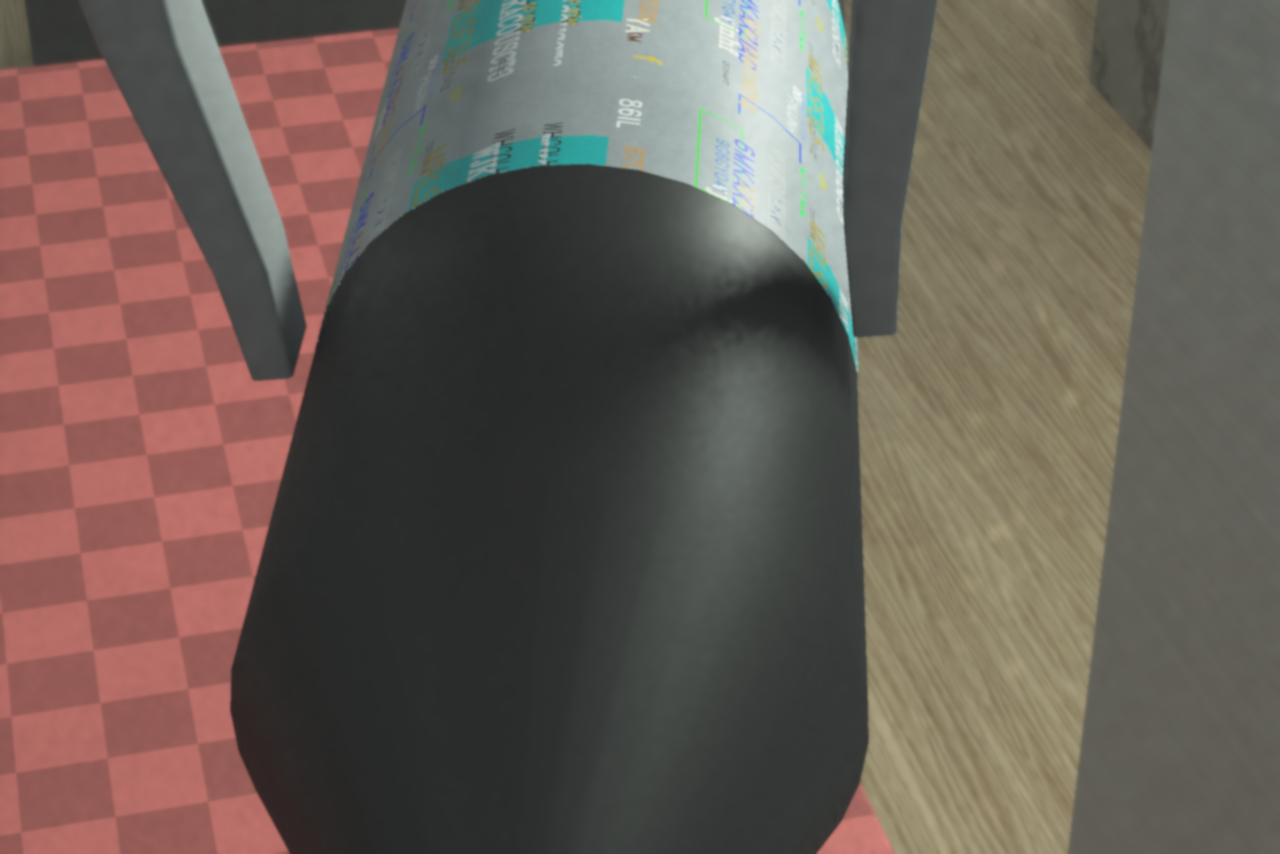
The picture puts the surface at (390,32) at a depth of 44.9 inches.
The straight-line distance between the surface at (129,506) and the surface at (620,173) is 18.7 inches.
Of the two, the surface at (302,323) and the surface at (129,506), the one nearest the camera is the surface at (302,323).
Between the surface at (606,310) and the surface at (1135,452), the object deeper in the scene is the surface at (1135,452).
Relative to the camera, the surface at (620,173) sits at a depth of 15.6 inches.
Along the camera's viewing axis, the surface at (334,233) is 39.0 inches out.
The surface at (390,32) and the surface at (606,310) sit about 31.4 inches from each other.
